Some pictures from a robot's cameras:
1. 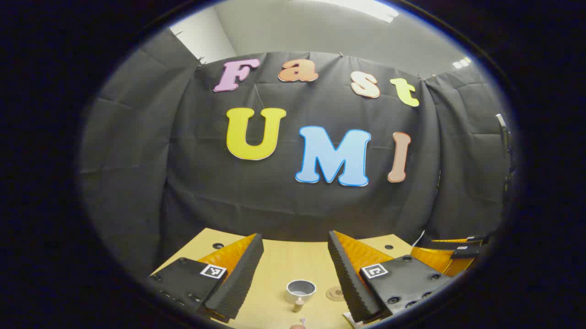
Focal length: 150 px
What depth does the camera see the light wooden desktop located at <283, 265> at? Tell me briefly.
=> Around 0.493 meters.
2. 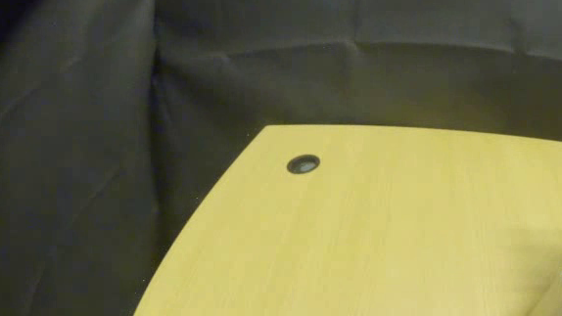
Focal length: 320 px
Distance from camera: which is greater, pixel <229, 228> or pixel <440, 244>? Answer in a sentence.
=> I'd go with pixel <229, 228>.
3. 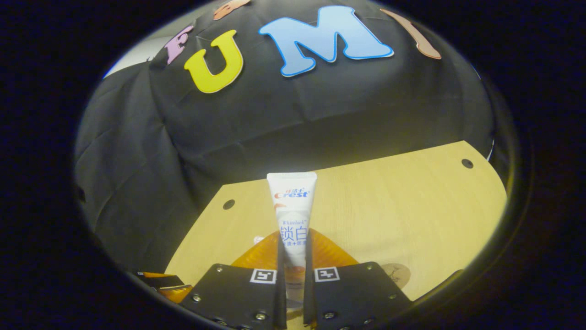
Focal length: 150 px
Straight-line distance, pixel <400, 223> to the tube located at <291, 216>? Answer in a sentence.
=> It comes to 0.239 meters.
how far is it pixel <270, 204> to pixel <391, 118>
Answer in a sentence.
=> They're about 0.471 meters apart.
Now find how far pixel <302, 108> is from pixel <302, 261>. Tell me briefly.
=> ~0.437 meters
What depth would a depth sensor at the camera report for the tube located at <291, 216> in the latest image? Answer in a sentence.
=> The depth is 0.113 meters.
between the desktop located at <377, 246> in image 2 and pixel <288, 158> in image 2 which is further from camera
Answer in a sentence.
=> Pixel <288, 158> in image 2 is deeper.
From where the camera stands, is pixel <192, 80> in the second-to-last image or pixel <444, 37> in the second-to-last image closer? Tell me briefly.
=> Closer: pixel <444, 37> in the second-to-last image
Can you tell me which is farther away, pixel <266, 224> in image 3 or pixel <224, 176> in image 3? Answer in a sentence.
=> It would be pixel <224, 176> in image 3.
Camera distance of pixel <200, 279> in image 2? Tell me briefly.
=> About 0.378 meters.
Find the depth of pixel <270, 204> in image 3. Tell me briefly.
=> 0.417 meters from the camera.
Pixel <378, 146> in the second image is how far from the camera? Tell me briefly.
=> 0.565 meters from the camera.
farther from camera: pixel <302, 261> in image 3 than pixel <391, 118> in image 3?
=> no
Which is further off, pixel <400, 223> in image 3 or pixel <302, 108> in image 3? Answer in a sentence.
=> That's pixel <302, 108> in image 3.
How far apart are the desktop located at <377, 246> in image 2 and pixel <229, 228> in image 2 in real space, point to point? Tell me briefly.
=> Looks like 0.218 meters.
